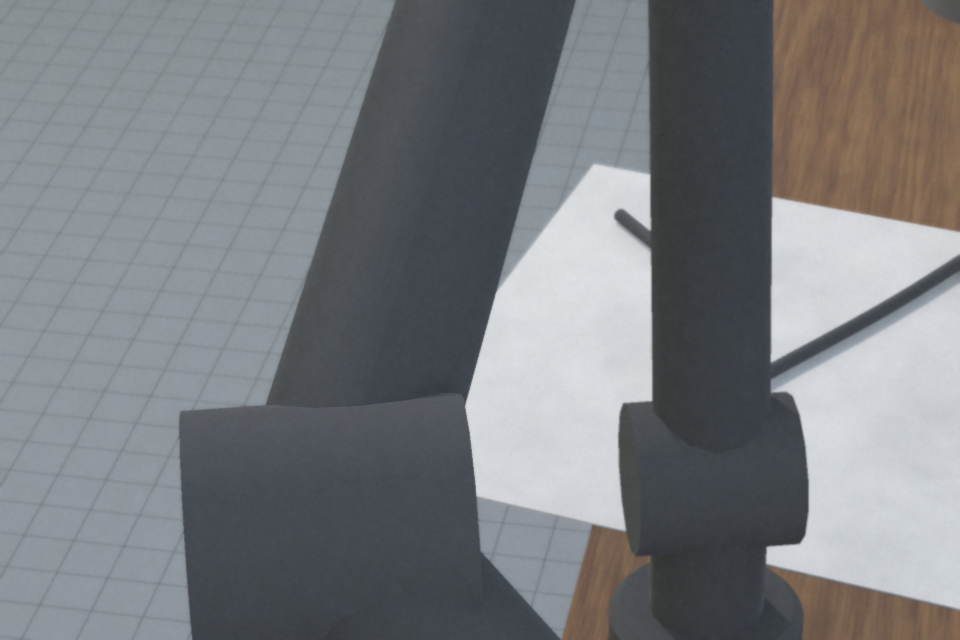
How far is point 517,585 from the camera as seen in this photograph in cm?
242.9

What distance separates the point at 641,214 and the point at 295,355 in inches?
29.97

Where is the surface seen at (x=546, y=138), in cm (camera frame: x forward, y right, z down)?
(312.5, 7.6, -20.9)

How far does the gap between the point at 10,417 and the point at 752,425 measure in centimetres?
177.9

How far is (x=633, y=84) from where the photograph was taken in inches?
127.33

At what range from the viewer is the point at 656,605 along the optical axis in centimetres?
102.3

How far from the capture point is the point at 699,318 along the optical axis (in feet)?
3.14

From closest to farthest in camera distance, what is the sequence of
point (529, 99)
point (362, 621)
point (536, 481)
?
point (362, 621), point (529, 99), point (536, 481)

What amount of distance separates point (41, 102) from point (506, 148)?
2.65m

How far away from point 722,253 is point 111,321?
1.92 meters

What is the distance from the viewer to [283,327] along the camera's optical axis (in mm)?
2794

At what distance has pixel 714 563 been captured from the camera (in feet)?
3.27

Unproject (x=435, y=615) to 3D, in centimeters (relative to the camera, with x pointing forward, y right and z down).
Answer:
(56.7, -0.9, 6.2)

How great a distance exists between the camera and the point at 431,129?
24.64 inches

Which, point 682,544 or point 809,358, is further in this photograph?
point 809,358

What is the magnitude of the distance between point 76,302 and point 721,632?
1.90 m

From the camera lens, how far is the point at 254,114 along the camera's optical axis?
10.449 feet

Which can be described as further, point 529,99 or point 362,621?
point 529,99

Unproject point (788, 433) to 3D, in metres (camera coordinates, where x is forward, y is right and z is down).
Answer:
(0.979, 0.111, 0.041)

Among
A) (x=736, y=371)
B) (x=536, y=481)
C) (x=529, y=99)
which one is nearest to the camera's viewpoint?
(x=529, y=99)

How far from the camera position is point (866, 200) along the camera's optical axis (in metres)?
1.36

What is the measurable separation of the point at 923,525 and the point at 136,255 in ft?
6.17
